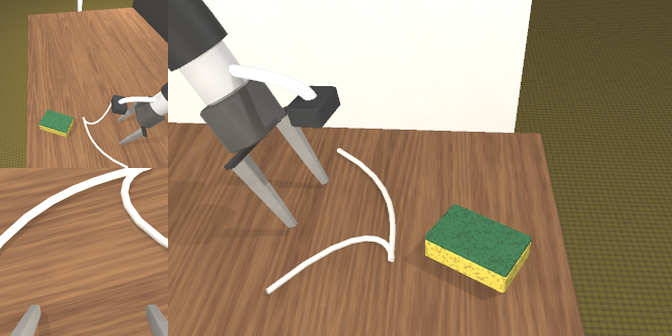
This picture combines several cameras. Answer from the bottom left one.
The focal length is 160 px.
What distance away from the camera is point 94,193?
14.9 cm

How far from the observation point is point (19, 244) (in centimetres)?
14.4

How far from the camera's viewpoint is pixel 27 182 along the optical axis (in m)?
0.153

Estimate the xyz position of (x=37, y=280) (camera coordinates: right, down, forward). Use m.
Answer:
(-0.039, 0.024, 0.138)

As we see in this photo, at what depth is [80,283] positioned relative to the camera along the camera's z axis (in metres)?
0.137

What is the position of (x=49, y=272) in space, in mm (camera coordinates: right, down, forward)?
(-29, 17, 139)

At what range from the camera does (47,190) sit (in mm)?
151

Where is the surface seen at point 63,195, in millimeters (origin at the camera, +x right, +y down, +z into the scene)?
(-18, -50, 143)

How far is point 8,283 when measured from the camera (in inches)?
5.46

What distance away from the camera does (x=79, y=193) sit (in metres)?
0.149

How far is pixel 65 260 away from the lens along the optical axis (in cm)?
14.0

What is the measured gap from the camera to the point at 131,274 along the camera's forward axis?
137 mm
